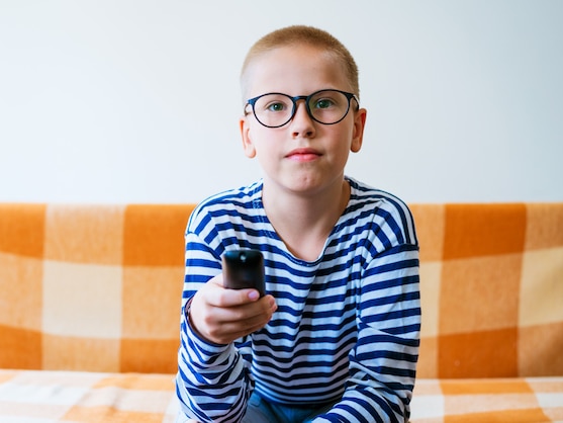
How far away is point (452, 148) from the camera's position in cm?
160

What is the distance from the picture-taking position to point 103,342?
1530 mm

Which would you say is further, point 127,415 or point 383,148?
point 383,148

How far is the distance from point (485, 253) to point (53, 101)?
1108 millimetres

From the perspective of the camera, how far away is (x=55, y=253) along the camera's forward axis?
1534 mm

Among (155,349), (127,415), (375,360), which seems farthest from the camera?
(155,349)

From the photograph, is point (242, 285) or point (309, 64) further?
point (309, 64)

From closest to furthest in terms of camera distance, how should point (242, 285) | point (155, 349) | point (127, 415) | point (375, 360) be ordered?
point (242, 285) < point (375, 360) < point (127, 415) < point (155, 349)

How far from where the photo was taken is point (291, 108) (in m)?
0.91

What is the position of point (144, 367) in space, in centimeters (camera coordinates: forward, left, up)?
(153, 32, -37)

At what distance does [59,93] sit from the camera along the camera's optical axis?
1611mm

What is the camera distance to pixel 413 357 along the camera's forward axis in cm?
93

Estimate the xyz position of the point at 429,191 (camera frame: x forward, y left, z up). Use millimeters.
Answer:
(1610, -365, 49)

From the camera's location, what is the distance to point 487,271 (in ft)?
4.93

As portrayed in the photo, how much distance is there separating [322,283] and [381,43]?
82cm

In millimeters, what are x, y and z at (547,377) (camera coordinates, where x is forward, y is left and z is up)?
(1509, -617, -386)

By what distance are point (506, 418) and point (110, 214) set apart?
962 mm

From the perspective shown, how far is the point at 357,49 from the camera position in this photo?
158 centimetres

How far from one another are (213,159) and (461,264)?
643 mm

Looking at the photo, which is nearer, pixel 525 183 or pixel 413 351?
pixel 413 351

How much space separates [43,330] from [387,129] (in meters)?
0.95

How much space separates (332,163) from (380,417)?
1.14 feet

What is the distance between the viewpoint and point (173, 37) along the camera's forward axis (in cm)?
158
